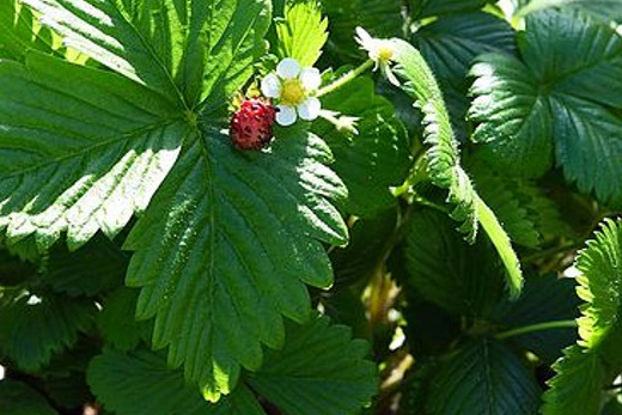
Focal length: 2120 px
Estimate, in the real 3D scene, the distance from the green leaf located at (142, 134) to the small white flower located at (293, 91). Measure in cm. 3.9cm
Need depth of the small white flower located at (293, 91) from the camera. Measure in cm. 52.4cm
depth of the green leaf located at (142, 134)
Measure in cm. 52.4cm
